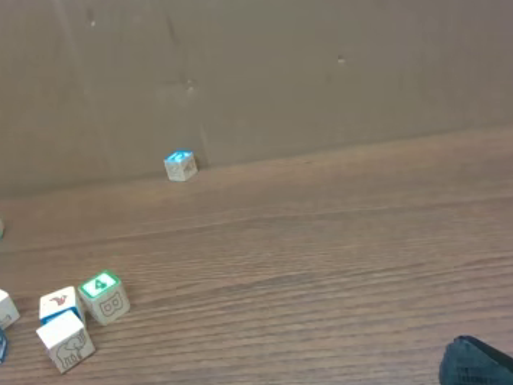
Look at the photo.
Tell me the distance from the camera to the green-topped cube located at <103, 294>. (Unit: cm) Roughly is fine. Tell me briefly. It's 38 centimeters away.
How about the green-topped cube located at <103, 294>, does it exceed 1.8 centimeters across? Yep
